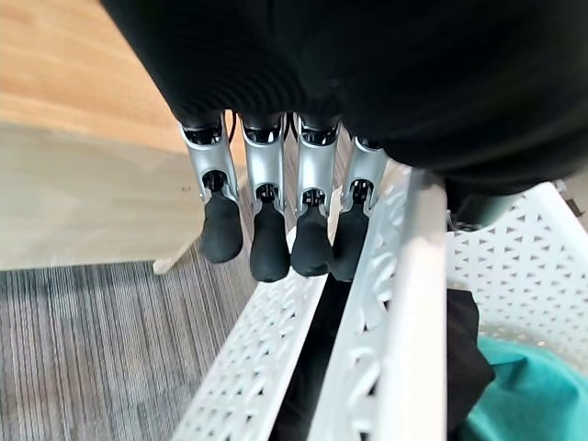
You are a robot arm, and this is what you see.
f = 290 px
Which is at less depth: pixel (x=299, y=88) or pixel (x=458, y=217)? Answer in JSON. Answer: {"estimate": "pixel (x=299, y=88)"}
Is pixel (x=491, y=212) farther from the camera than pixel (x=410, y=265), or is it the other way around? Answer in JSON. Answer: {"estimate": "pixel (x=491, y=212)"}
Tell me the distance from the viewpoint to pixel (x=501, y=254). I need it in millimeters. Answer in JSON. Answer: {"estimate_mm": 185}
